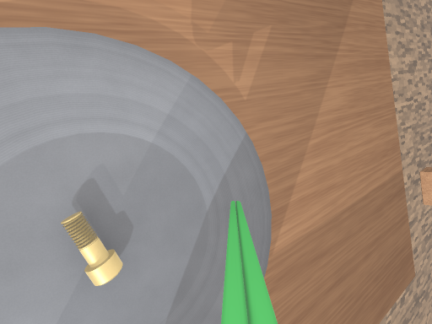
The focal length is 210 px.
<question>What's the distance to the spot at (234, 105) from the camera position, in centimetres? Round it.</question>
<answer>20 centimetres</answer>
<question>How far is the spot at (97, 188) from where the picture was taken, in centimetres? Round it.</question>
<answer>14 centimetres</answer>
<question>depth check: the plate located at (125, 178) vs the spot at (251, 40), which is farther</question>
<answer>The spot at (251, 40)</answer>
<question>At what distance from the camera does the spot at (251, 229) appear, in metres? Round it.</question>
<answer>0.19 metres</answer>
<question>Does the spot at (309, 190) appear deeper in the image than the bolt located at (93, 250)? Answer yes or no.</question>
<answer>Yes</answer>
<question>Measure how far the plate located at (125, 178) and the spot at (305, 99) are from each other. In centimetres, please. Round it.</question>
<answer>22 centimetres</answer>
